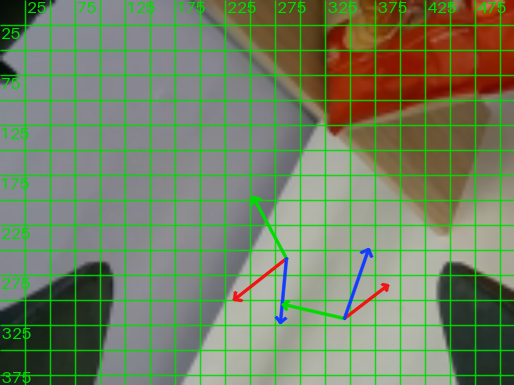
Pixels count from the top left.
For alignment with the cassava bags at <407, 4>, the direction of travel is right.
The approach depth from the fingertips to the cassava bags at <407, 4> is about 37.0 cm.
